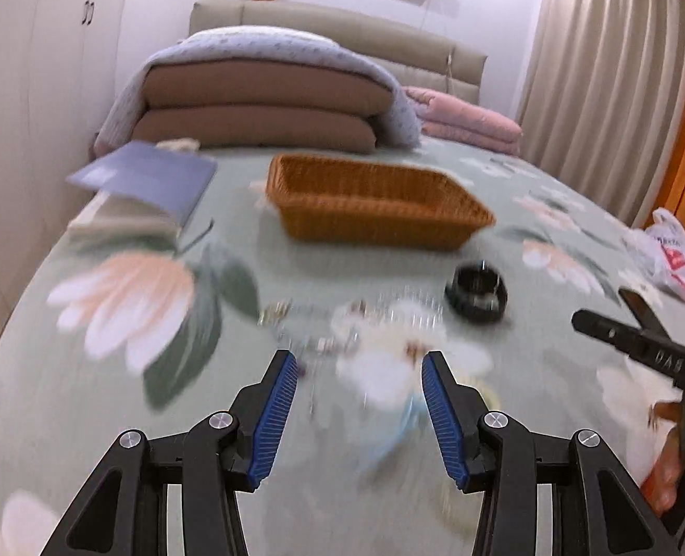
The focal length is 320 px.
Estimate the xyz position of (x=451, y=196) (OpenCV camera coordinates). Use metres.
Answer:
(0.171, -0.129, 0.475)

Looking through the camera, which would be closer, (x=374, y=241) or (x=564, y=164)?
(x=374, y=241)

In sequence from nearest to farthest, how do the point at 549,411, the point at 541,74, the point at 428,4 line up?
the point at 549,411, the point at 428,4, the point at 541,74

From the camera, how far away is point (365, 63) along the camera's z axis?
69.1 cm

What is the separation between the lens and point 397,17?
1584 mm

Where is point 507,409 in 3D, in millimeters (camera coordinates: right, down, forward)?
(132, 107, 220)

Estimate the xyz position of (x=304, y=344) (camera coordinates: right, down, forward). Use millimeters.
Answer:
(-31, 53, 253)

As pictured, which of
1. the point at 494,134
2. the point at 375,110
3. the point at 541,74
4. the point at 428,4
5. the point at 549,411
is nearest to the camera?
the point at 549,411

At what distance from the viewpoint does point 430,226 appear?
37.0 centimetres

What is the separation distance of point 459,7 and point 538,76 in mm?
792

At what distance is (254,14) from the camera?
4.151 ft

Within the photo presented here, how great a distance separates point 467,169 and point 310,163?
2.099ft

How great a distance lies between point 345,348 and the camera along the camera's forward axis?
0.26m

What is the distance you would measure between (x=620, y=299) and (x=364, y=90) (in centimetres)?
74.9

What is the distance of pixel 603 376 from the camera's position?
25.5 centimetres

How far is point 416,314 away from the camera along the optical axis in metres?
0.30

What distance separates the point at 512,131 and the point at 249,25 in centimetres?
154.4

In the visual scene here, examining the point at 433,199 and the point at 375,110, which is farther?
the point at 375,110

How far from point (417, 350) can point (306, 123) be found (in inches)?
25.33

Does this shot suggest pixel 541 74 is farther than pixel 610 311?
Yes

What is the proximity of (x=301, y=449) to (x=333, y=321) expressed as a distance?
0.12 m

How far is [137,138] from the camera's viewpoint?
0.59 metres

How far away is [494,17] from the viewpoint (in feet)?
5.34
